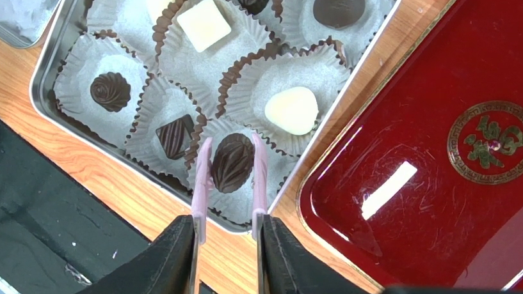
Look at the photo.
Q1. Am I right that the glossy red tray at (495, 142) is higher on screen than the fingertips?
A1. Yes.

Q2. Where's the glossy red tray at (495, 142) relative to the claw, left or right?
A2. Right.

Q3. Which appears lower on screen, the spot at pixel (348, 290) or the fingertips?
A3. The spot at pixel (348, 290).

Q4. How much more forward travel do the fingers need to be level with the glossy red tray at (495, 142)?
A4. 109 mm.

